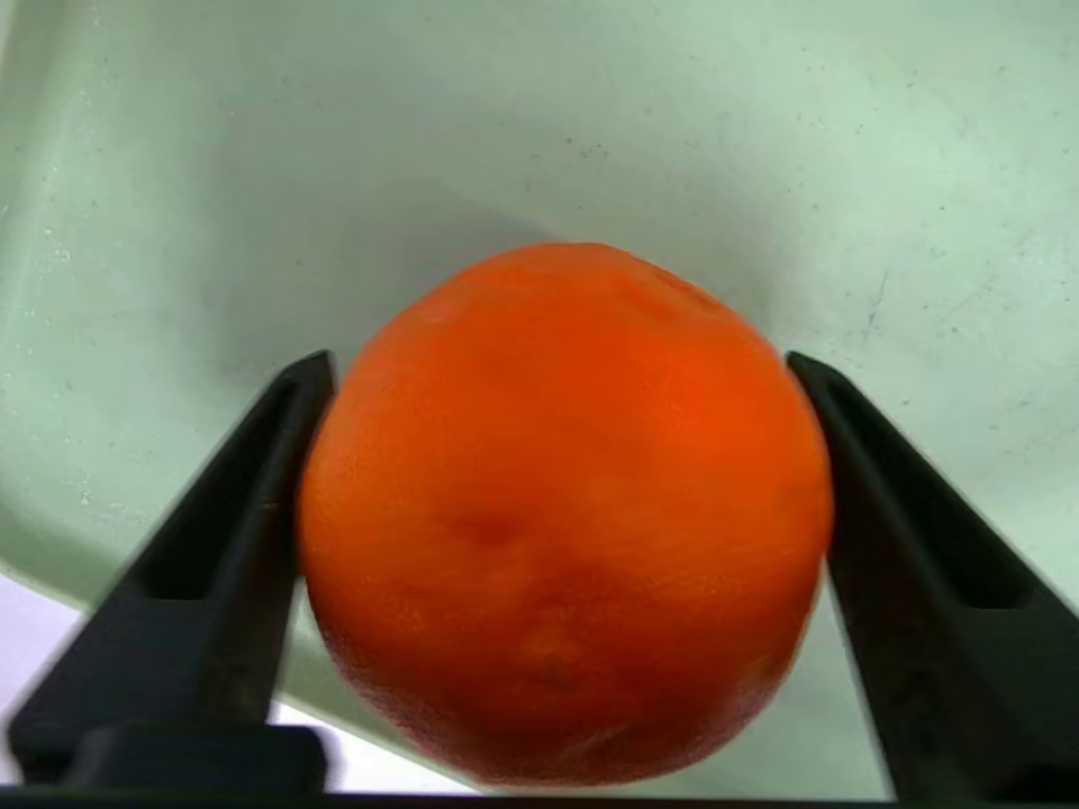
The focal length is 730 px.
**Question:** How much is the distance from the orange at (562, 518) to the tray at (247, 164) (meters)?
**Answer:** 0.100

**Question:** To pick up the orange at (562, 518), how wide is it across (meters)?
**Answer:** 0.059

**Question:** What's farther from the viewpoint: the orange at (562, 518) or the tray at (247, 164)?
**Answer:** tray

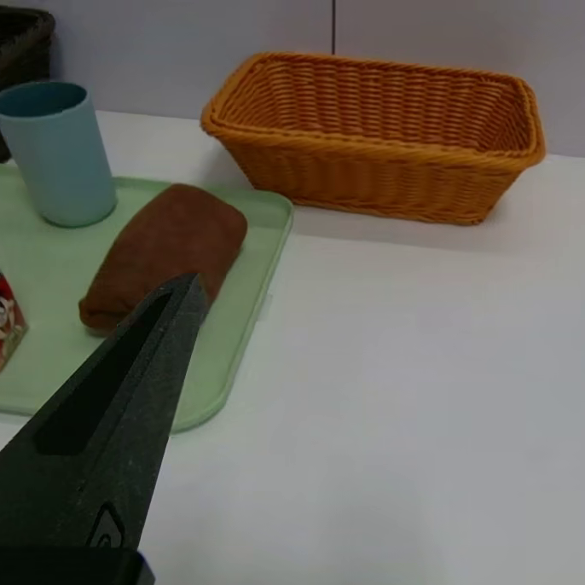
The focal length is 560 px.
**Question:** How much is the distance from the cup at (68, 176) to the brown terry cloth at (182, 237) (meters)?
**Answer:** 0.134

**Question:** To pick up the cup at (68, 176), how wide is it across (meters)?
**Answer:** 0.066

